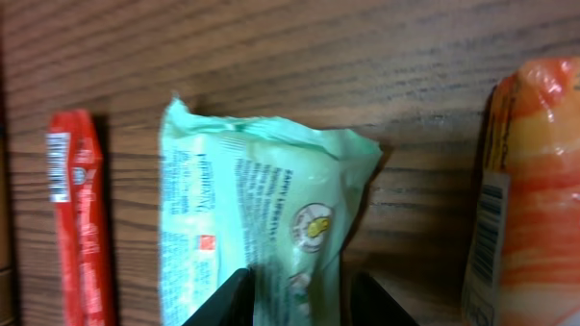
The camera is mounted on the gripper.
To line the pasta package at (540, 292) up with the gripper, the robot's other arm would have to move it in this image to the left.
As the camera sees it, getting the pasta package at (540, 292) to the teal packet at (265, 177) takes a move of 6.5 cm to the left, 2.6 cm up and 2.5 cm forward.
